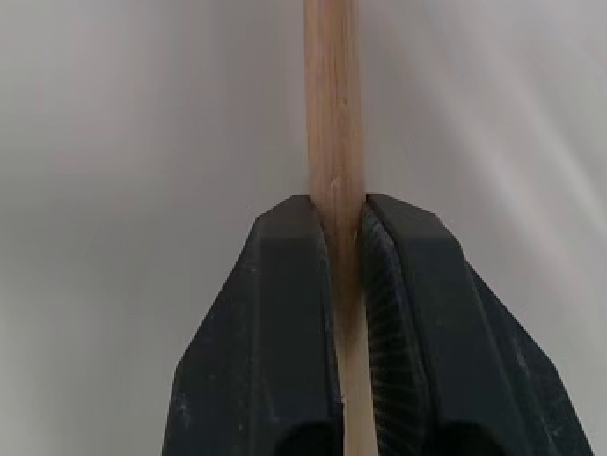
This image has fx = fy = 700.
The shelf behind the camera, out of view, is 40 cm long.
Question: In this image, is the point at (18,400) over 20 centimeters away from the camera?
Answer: No.

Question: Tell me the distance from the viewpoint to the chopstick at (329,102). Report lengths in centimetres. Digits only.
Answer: 9.7

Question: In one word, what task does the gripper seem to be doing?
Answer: Grasping

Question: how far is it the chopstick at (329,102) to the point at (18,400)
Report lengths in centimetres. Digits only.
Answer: 6.1

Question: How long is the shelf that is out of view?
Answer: The shelf is 40 cm long.

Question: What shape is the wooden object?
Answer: Long, thin and straight

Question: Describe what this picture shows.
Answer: Two black gripper fingers hold a thin, light brown wooden stick in front of a plain, blurry whitish-grey background.

